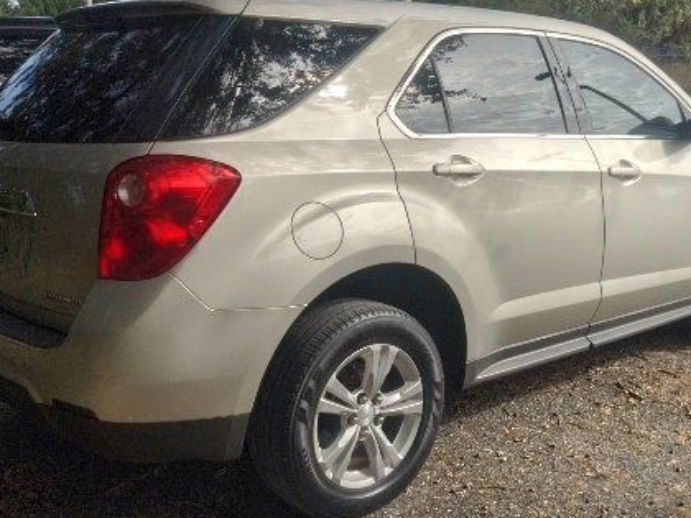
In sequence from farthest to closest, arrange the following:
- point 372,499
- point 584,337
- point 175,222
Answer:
1. point 584,337
2. point 372,499
3. point 175,222

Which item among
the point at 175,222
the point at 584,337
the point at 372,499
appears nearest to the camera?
the point at 175,222

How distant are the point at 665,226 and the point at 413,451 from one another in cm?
169

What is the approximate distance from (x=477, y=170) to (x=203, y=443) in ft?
4.42

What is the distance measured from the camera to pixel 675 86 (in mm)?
4583

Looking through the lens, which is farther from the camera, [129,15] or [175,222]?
[129,15]

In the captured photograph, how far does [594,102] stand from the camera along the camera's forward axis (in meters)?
4.12

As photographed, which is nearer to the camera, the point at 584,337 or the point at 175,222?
the point at 175,222

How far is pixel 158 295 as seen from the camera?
2720mm

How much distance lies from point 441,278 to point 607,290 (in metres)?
1.03

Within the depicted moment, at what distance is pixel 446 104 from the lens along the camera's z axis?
137 inches

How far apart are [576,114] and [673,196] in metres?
0.67

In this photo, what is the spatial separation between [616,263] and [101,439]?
7.34 ft

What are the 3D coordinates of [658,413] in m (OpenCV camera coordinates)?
(1.33, 0.65, 4.14)

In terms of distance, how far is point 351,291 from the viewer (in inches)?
126

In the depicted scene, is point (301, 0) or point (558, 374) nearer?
point (301, 0)

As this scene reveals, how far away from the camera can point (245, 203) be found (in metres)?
2.82

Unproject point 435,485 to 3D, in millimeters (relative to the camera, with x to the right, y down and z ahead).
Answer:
(320, 809, 3499)

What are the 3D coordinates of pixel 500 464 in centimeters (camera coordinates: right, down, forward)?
(58, 77, 366)

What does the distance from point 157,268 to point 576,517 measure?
5.30 ft

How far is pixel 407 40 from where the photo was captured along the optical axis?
3.42 metres

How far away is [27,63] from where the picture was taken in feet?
11.9

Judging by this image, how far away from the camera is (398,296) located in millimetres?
3403
